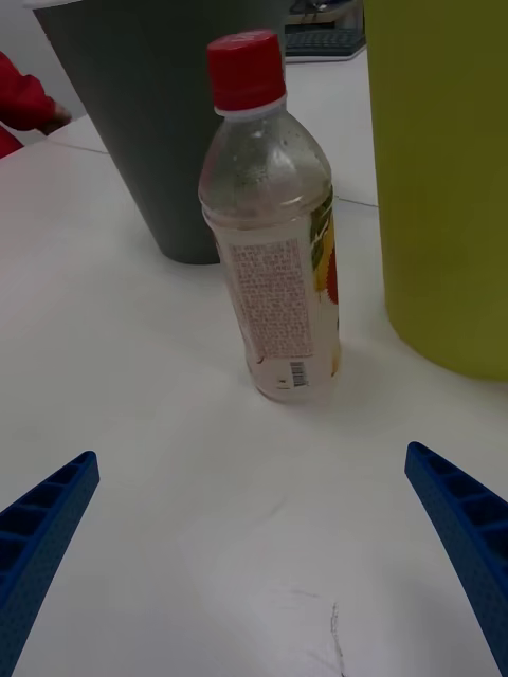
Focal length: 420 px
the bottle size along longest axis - 8.3 in
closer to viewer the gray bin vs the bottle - the bottle
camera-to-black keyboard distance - 33.1 in
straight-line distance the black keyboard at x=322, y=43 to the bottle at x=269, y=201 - 33.8 in
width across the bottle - 2.5 in
